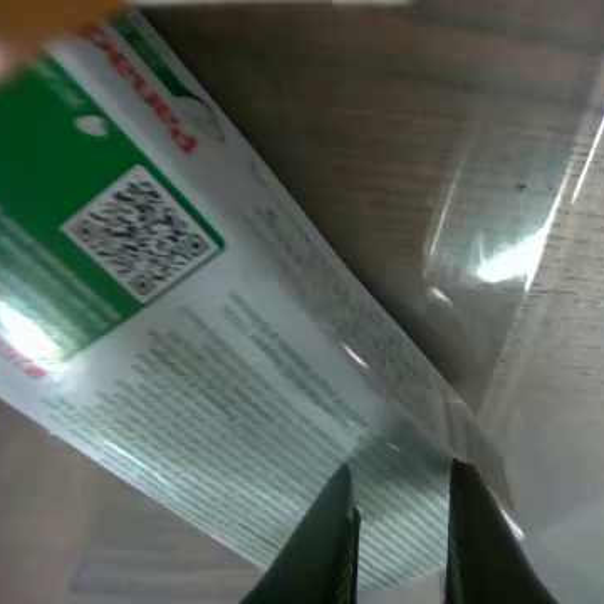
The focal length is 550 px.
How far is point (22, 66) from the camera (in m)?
0.060
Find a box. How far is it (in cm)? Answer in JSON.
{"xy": [89, 252], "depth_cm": 7.0}
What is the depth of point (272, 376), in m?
0.083
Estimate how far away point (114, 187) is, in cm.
6.7
